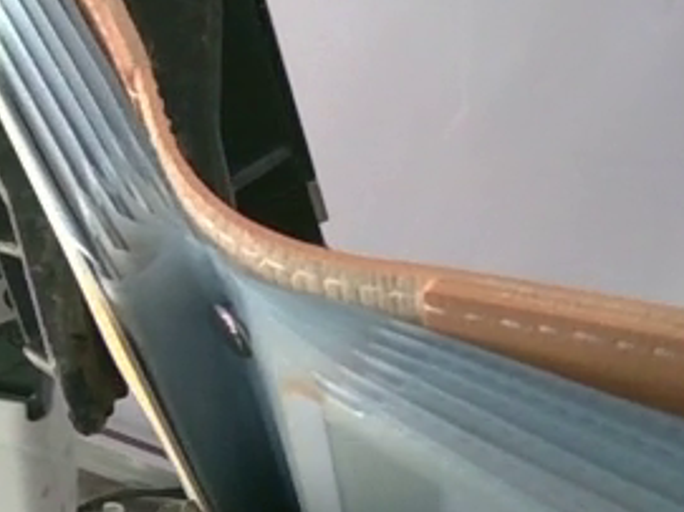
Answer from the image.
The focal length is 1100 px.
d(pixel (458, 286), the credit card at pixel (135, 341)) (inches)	1.8
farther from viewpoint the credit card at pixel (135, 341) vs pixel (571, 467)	credit card at pixel (135, 341)
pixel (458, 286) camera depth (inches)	4.2
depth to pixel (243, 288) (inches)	4.9
